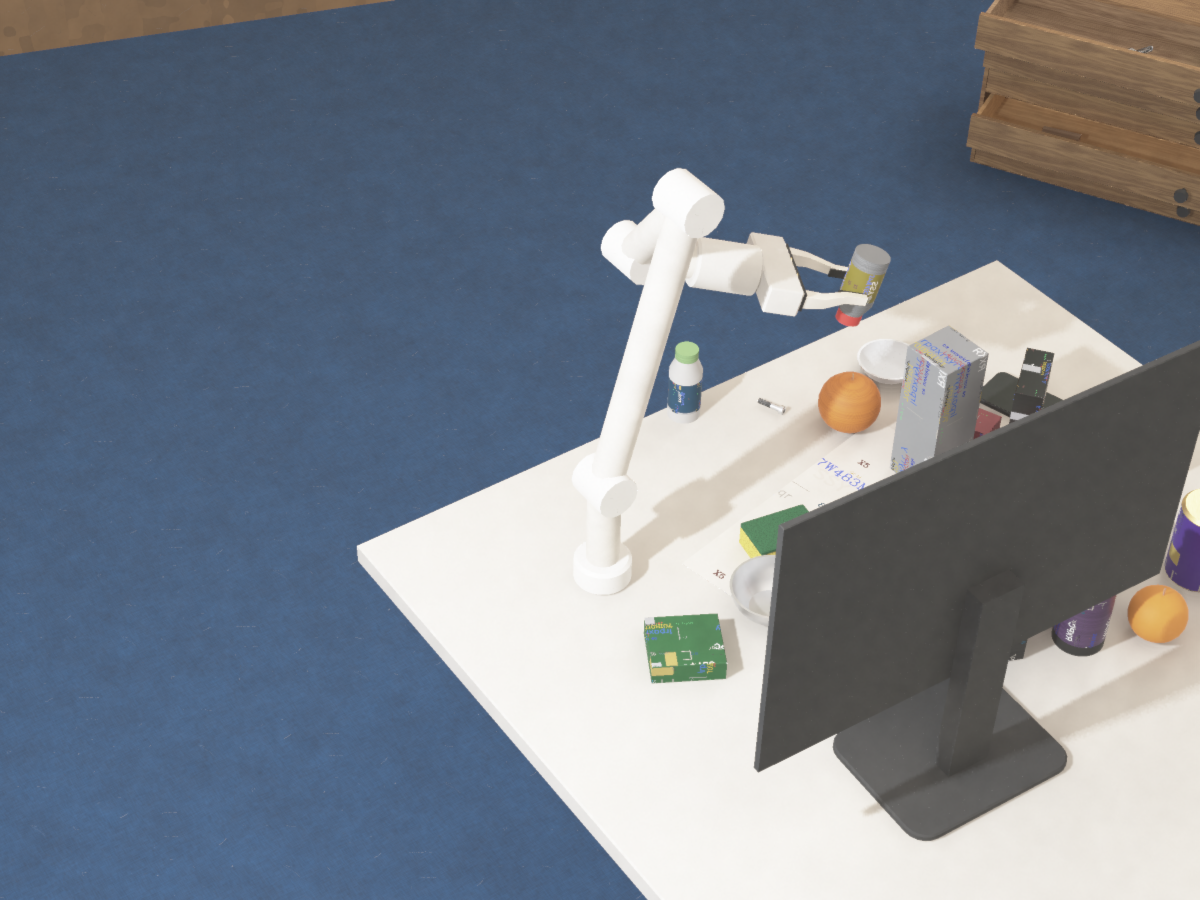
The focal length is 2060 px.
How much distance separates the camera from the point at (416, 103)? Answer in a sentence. The distance from the camera to the point at (416, 103) comes out to 4.4 metres.
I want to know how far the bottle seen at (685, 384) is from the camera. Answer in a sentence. The bottle seen at (685, 384) appears at a camera distance of 2.6 metres.
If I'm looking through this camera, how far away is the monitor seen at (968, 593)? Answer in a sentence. The monitor seen at (968, 593) sits 2.1 metres from the camera.
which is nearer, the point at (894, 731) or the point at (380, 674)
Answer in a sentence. Comparing the point at (894, 731) and the point at (380, 674), the smaller distance from the camera belongs to the point at (894, 731).
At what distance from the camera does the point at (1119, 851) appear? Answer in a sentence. The distance from the camera to the point at (1119, 851) comes out to 2.2 metres.
